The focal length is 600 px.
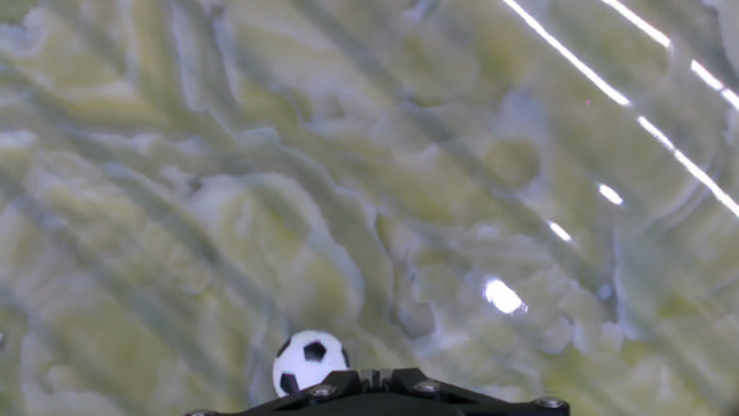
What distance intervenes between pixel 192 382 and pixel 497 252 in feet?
0.534

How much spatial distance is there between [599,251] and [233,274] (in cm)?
18.1

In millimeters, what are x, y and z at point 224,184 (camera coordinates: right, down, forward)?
(-70, -11, 291)

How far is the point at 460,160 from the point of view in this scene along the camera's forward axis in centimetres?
29.4

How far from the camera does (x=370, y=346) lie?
0.297 m

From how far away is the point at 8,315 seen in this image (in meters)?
0.291

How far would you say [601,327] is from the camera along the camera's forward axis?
29.9cm

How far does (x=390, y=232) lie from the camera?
29.5cm

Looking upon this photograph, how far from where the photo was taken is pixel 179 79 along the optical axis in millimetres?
288

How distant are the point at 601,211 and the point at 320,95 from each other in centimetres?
14.9

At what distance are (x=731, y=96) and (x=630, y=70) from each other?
53 mm

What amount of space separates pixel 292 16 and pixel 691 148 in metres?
0.204

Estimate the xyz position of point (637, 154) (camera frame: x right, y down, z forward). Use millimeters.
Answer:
(131, -26, 294)

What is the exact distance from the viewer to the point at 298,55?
11.39 inches

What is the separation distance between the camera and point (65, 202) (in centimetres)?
29.0

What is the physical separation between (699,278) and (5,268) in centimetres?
33.9

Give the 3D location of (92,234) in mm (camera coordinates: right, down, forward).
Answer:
(-132, 13, 291)

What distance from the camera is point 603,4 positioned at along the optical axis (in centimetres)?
29.1
